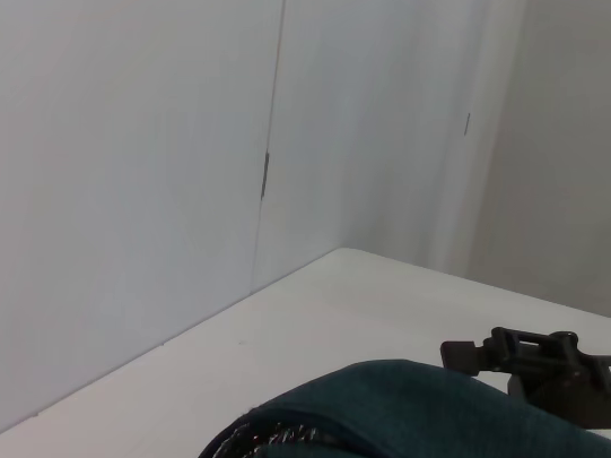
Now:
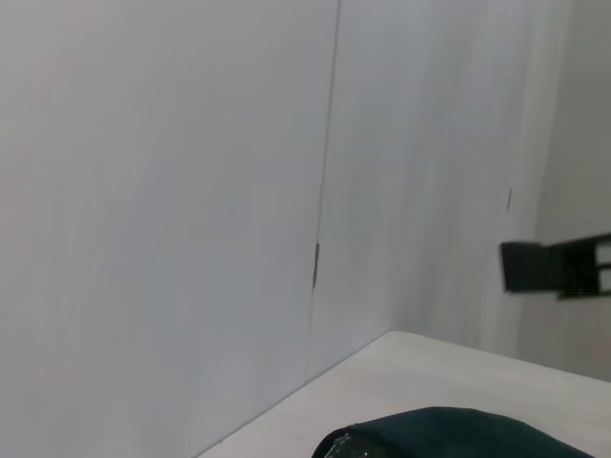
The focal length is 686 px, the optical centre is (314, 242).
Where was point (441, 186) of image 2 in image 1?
[397, 105]
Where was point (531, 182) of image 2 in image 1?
[490, 109]
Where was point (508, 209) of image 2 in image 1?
[465, 135]
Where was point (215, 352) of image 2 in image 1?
[157, 256]
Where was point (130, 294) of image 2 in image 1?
[65, 189]
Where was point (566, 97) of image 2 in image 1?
[530, 24]
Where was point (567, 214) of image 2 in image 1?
[523, 143]
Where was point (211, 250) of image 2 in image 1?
[153, 151]
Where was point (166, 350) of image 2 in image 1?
[105, 249]
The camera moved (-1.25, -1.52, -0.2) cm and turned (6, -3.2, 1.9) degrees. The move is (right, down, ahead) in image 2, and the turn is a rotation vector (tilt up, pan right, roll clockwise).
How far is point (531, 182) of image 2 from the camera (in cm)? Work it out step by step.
In image 1: (490, 109)
Lens distortion: small
Corrected for the turn = (490, 109) rotated by (-6, 3.2, -1.9) degrees = (525, 174)
Shift in y = 174 − 182 = -8 px, too small to triangulate
Estimated depth ≈ 145.8 cm
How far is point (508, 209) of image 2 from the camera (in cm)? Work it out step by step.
In image 1: (465, 135)
Lens distortion: small
Corrected for the turn = (465, 135) rotated by (-6, 3.2, -1.9) degrees = (501, 201)
Shift in y = 201 − 209 = -8 px, too small to triangulate
Estimated depth ≈ 130.9 cm
